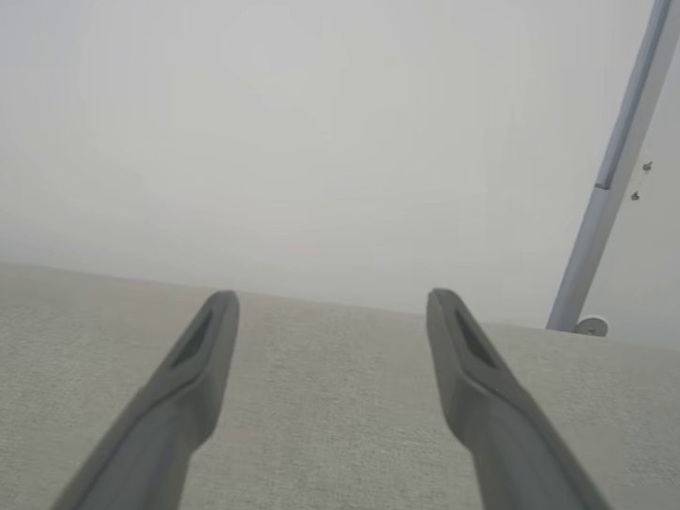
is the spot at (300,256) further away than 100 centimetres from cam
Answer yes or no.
No.
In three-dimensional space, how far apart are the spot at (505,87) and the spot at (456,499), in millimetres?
About 407 millimetres.
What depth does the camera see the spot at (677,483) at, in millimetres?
About 293 millimetres.
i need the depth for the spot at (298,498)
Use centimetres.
About 25.5 centimetres.
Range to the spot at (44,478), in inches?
About 9.7 inches.
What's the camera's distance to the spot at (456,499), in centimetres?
About 26.4 centimetres.
